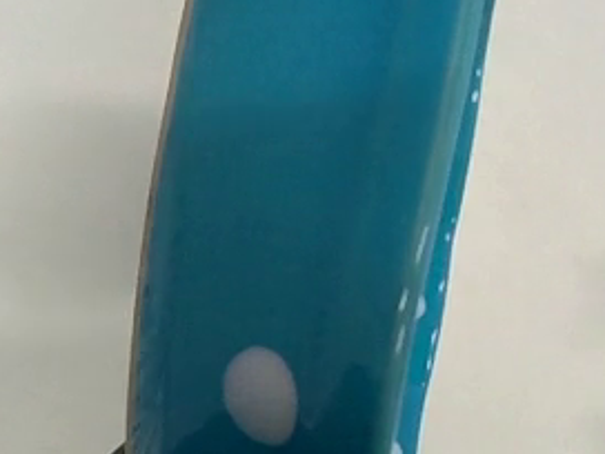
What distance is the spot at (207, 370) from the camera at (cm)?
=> 8.0 centimeters
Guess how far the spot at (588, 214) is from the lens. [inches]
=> 20.8 inches
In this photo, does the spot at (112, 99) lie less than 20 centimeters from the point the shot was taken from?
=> nope
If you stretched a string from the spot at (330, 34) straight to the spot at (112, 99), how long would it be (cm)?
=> 34.3 centimeters
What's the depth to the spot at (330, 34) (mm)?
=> 78 millimeters
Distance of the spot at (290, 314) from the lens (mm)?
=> 78 millimeters
